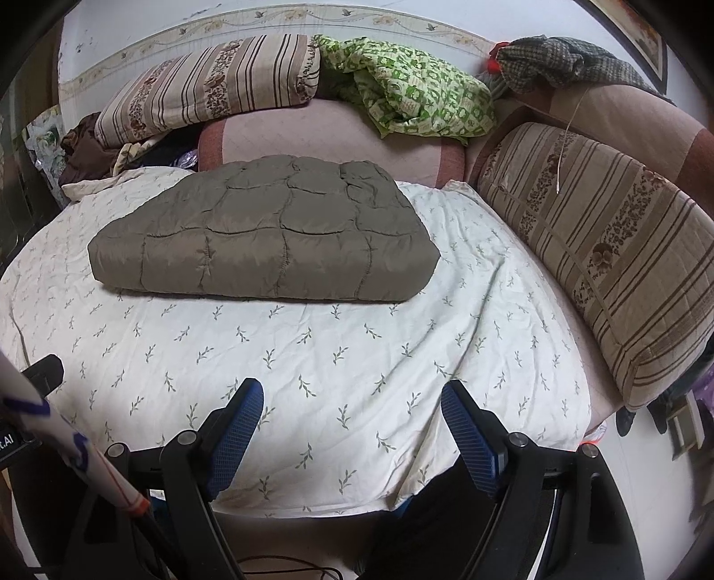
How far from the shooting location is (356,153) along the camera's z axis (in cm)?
65.4

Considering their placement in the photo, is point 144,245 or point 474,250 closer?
point 144,245

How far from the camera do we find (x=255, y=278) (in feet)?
1.006

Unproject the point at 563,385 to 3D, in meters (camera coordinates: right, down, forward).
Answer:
(0.288, 0.107, 0.284)

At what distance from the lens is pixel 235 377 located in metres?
0.263

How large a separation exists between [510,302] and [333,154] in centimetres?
56.7

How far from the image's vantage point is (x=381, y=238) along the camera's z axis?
0.330 metres

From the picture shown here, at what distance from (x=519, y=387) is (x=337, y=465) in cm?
22.7

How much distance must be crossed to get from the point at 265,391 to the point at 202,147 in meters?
0.740

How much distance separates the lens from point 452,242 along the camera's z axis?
1.621 ft

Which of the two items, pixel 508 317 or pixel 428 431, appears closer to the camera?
pixel 428 431

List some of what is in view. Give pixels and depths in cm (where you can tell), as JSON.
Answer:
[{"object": "long striped bolster", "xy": [603, 263]}, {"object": "sheet", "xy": [357, 357], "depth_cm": 30.2}]

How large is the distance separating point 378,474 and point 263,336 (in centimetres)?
19.6

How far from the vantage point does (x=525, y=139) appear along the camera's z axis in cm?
53.4

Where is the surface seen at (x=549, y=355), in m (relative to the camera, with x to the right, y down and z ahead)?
(0.281, 0.069, 0.318)

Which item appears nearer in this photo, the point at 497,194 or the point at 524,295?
the point at 524,295

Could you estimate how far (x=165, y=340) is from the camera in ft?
0.909

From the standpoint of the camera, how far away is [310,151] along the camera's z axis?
0.640 m
